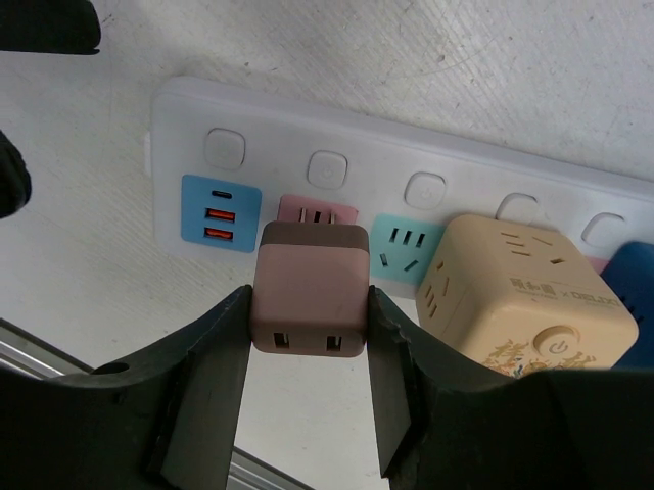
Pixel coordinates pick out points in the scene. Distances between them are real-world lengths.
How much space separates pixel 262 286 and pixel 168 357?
2.22 inches

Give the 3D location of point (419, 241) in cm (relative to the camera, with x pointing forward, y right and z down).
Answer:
(18.3, 4.2, -0.4)

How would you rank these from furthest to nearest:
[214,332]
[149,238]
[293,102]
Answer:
[149,238]
[293,102]
[214,332]

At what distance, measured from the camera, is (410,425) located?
0.235ft

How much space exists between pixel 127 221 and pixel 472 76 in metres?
0.186

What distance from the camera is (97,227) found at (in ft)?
0.715

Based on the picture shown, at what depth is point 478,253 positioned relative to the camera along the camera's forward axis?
0.146 meters

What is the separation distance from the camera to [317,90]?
17.5 cm

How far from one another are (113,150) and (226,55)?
0.243 ft

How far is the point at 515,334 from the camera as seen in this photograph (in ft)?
0.428

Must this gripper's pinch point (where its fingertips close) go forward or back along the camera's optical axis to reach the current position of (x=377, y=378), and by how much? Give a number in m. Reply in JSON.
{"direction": "back", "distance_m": 0.035}

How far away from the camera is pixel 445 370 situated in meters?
0.075

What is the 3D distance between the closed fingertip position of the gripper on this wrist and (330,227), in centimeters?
2.7

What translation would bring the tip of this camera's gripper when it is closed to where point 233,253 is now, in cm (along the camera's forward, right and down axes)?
(3.9, -3.8, -1.5)

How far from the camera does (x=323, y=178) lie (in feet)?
0.539

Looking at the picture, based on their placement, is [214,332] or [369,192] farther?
[369,192]

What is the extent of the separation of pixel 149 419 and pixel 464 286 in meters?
0.113

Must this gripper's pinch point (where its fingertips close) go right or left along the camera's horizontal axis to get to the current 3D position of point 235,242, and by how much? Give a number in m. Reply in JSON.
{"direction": "left", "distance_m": 0.036}

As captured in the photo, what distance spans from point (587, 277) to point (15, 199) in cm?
16.5

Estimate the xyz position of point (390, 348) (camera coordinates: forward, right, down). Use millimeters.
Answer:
(94, 15, 23)

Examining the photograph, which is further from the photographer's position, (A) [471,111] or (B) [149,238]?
(B) [149,238]

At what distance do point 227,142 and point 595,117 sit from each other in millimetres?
162

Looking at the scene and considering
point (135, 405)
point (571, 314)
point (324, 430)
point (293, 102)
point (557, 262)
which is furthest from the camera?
point (324, 430)

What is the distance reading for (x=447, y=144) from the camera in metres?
0.163

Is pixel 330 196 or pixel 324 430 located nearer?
pixel 330 196

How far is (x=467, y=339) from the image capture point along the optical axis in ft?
0.448

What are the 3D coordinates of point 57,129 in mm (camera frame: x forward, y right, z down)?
(188, -128, -58)
